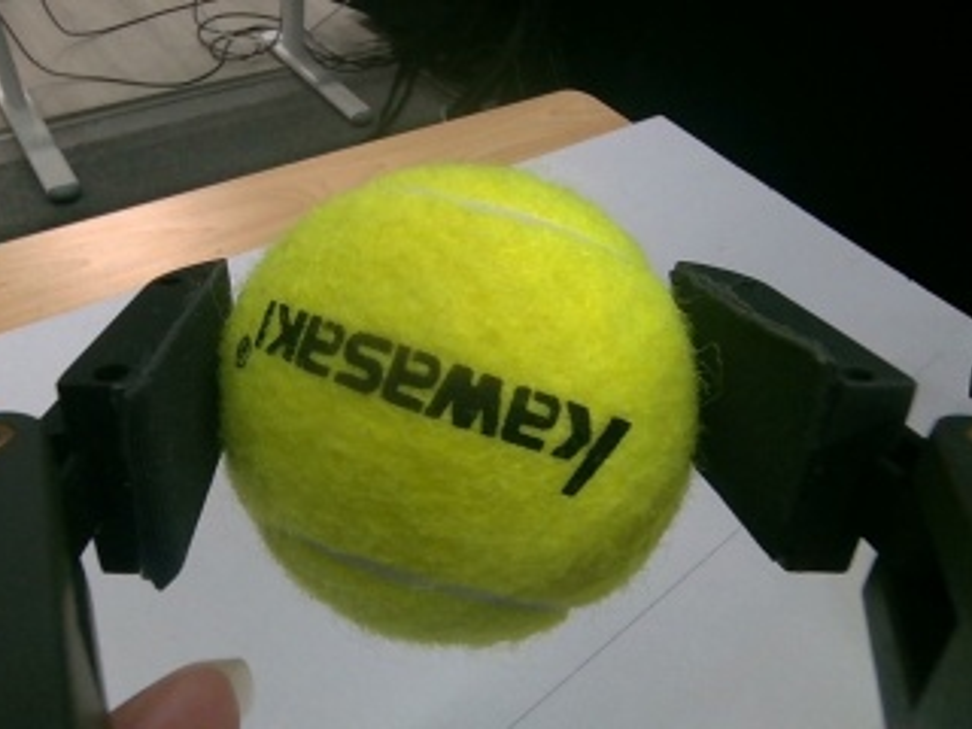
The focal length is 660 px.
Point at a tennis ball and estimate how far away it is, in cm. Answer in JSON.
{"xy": [457, 381], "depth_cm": 8.0}
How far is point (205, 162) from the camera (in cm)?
160.2
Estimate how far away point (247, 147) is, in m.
1.67
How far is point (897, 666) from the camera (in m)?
0.07
